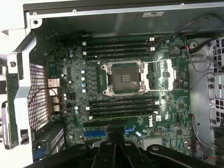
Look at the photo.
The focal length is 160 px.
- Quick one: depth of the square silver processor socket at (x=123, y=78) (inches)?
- 13.8 inches
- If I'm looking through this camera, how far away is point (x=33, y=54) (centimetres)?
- 22.8 centimetres
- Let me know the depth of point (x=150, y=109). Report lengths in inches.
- 13.9 inches
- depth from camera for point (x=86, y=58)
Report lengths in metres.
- 0.336 metres
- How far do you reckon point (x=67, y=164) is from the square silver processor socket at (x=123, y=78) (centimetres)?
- 27.5 centimetres
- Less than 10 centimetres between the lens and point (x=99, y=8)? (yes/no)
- no
